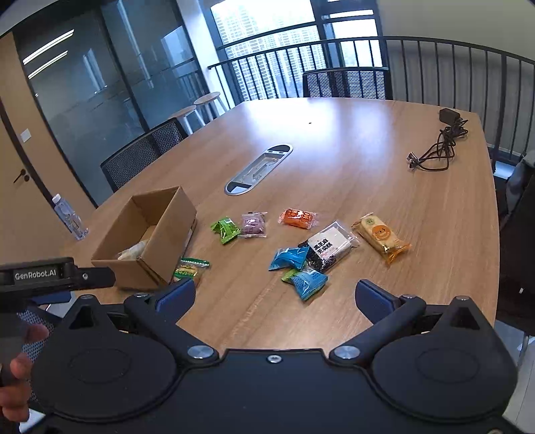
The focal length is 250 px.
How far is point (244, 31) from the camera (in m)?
2.01
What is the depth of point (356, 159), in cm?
59.1
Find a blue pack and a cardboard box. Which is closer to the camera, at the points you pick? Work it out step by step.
Blue pack: pixel (294, 256), depth ≈ 39.1 cm
Cardboard box: pixel (136, 223), depth ≈ 54.9 cm
Comparison: 39.1 < 54.9
Closer: blue pack
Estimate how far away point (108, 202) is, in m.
0.83
